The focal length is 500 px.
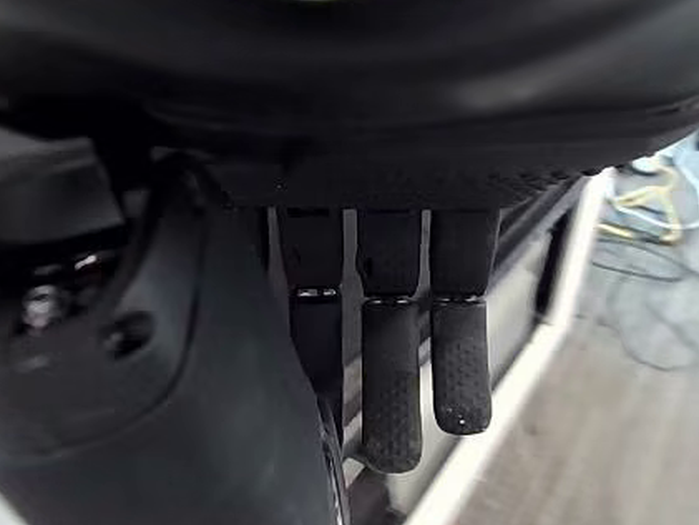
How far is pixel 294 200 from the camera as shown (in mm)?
83

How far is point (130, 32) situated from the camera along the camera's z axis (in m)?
0.051

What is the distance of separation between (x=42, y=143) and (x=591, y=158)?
0.068m

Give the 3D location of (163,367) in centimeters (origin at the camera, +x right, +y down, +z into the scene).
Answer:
(-1.9, 1.1, 5.4)

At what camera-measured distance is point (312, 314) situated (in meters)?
0.141

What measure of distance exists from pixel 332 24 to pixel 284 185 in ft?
0.109

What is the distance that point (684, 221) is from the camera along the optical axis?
41.04 inches

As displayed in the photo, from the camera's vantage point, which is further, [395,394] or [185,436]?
[395,394]

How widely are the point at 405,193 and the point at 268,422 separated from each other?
4.3cm

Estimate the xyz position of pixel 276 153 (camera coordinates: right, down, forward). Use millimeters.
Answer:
(-10, -15, 70)

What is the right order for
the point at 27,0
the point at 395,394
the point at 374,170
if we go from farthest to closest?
the point at 395,394 → the point at 374,170 → the point at 27,0

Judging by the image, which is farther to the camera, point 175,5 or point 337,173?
point 337,173

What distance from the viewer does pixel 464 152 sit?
68 mm

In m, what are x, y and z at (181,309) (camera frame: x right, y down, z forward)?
(-0.019, 0.005, 0.057)

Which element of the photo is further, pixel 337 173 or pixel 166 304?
pixel 337 173

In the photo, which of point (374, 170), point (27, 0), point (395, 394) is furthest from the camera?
point (395, 394)

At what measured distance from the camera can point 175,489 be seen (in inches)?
2.39

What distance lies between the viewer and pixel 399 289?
142mm

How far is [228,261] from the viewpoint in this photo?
64mm

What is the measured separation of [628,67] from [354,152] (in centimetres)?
3.5

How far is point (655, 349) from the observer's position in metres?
0.849

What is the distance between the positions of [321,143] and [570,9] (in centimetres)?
3.3
